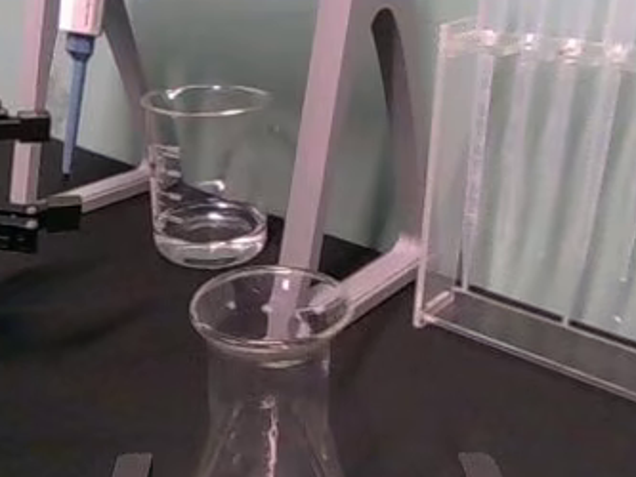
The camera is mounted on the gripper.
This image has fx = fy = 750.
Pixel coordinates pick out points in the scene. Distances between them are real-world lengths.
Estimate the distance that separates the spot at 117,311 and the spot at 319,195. 6.4 inches
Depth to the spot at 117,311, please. Roughly 19.1 inches from the viewpoint.
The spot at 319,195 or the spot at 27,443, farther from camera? The spot at 319,195 is further away.
